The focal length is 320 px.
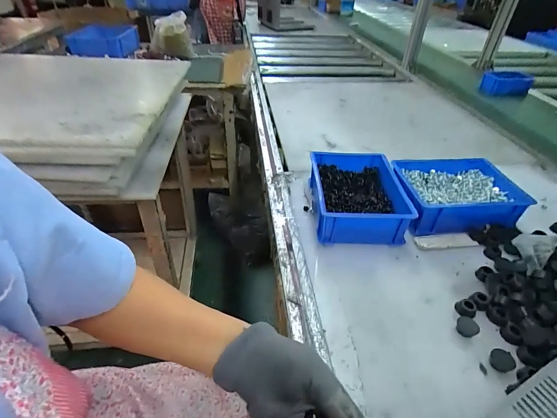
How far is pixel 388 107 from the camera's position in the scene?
105.5 cm

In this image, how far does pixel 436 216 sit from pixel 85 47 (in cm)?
132.7

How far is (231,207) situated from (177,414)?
1.173 metres

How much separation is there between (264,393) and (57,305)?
19.0 centimetres

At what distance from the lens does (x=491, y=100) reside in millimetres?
1187

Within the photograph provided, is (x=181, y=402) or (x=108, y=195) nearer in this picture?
(x=181, y=402)

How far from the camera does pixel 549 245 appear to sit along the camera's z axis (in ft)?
1.494

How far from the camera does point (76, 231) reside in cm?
25.2

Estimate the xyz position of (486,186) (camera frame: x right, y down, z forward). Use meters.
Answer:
(0.381, -0.040, 0.589)

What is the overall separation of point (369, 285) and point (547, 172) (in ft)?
1.913

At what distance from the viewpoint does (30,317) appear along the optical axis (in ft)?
0.755

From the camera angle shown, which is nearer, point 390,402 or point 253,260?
point 390,402

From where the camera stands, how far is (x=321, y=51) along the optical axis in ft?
5.793

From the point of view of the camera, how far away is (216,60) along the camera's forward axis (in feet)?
4.441

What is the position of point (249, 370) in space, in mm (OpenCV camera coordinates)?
(-25, 141, 280)

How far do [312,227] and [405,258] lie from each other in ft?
0.509

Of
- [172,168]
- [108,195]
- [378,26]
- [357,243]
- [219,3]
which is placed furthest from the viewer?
[378,26]

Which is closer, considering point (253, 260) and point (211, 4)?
point (253, 260)

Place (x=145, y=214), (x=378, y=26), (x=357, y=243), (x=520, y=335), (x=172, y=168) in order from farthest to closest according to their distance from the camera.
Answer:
1. (x=378, y=26)
2. (x=172, y=168)
3. (x=145, y=214)
4. (x=357, y=243)
5. (x=520, y=335)

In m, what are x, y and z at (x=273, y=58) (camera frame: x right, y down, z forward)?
(-0.024, -0.734, 1.575)

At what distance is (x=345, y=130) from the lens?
1.046 meters

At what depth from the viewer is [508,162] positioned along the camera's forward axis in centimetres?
78.1

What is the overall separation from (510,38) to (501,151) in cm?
152.5
